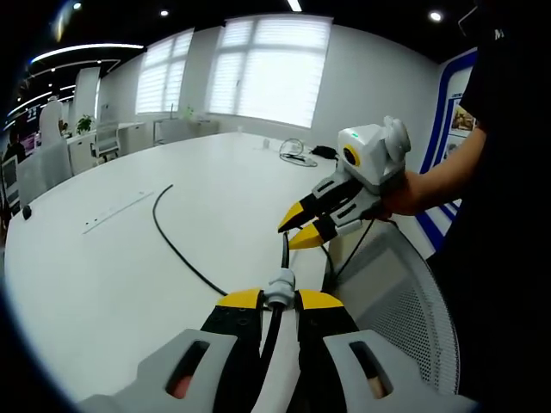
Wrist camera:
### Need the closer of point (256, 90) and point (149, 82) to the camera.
Should be point (256, 90).

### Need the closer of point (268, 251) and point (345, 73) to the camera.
Should be point (268, 251).

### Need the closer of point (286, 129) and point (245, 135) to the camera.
Should be point (245, 135).

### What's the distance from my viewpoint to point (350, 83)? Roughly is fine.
About 178 cm from the camera.

